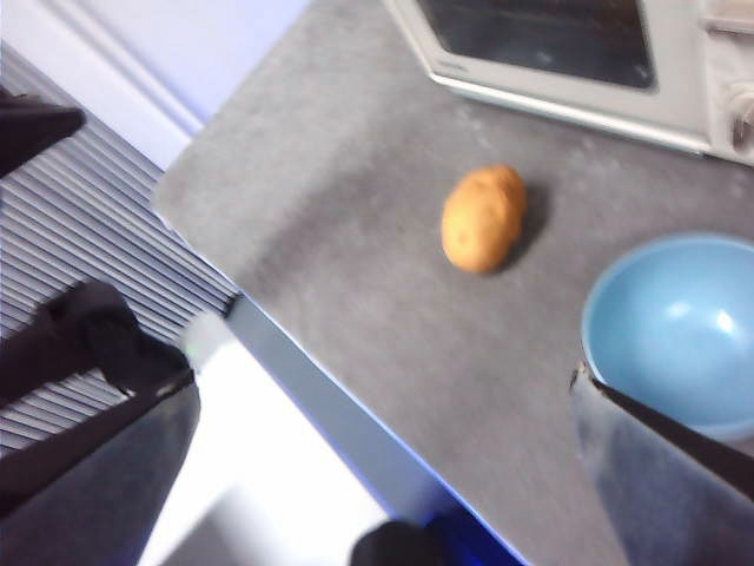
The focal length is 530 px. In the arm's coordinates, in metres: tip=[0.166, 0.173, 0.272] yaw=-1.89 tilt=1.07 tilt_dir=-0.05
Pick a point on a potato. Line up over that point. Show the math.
Potato: at (482, 217)
Where the gripper would land: (572, 559)
Error right in the image ~ -0.012 m
Error up in the image ~ 0.235 m
Image right, in the arm's axes = (cos(yaw), sin(yaw)) = (cos(-1.89), sin(-1.89)) = (-0.314, -0.949)
Image up, in the arm's axes = (-sin(yaw), cos(yaw)) = (0.949, -0.314)
Move = error right * image right + error up * image up = -0.012 * (-0.314, -0.949) + 0.235 * (0.949, -0.314) = (0.227, -0.062) m
Goal = tip + move = (0.166, 0.173) + (0.227, -0.062) = (0.393, 0.111) m
Distance to move = sqrt(0.227**2 + (-0.062)**2) = 0.235 m
Lined up before the move (within 0.02 m)? 0.235 >= 0.02, so no
